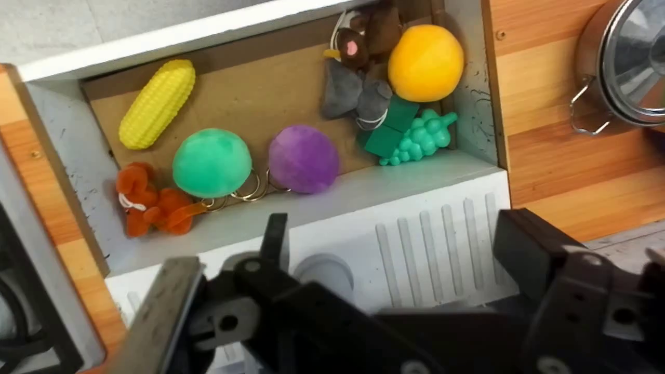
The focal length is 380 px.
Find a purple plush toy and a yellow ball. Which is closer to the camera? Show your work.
Purple plush toy: at (303, 157), depth ~ 34.6 cm
Yellow ball: at (426, 64), depth ~ 30.8 cm
Depths: 30.8 < 34.6
Closer: yellow ball
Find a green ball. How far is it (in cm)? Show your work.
Location: (213, 159)
Edge pixels: (173, 163), (251, 163)
Span in the image = 251 - 173 = 78 px
Real span ~ 6.6 cm
Depth = focal length * real span / span in the image = 380 * 6.6 / 78 = 32.2 cm
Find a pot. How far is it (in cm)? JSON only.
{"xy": [620, 55], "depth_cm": 25.8}
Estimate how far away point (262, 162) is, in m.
0.379
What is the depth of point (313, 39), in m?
0.347
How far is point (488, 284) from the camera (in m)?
0.333
